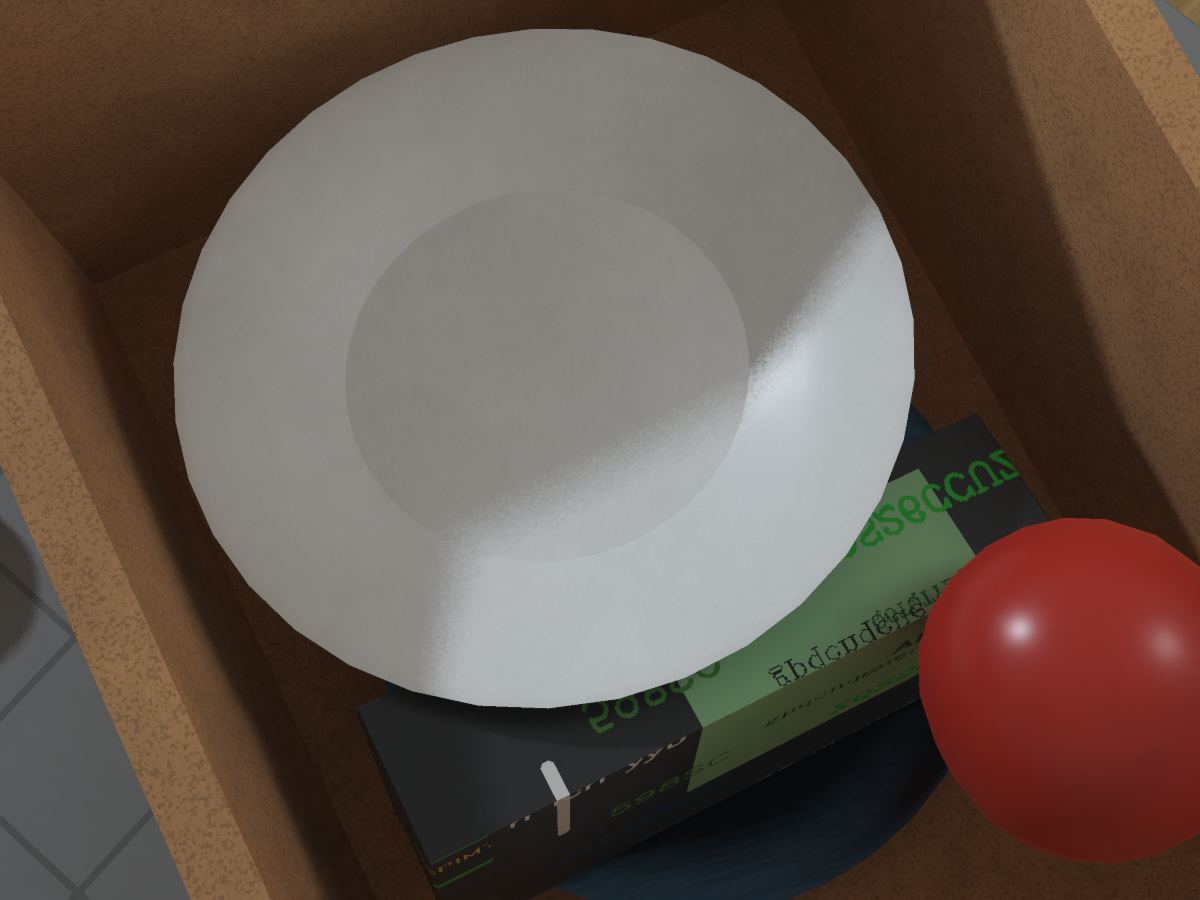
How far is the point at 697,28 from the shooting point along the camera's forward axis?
0.54 metres

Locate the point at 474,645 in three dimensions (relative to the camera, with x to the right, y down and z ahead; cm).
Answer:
(-2.9, 4.5, 37.9)

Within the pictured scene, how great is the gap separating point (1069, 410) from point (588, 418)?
14.6 cm

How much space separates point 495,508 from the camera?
1.320ft

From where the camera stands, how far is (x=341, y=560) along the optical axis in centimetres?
39.1

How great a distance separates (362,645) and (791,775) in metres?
0.16

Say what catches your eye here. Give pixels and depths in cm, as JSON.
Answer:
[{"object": "box", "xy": [704, 727], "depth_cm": 37.6}]

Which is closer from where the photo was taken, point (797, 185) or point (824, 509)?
point (824, 509)

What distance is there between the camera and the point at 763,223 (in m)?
0.42

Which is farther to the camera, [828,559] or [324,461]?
[324,461]

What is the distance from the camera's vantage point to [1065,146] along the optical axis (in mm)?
398

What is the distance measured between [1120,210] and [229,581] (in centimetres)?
26.9

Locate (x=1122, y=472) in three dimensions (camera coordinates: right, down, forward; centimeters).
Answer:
(14.2, 0.6, 45.1)

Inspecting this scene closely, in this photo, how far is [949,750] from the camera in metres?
0.36

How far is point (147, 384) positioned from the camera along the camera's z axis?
50.5 centimetres

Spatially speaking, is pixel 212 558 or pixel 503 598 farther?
pixel 212 558

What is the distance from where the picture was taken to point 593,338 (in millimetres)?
417

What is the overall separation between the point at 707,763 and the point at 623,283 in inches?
4.79
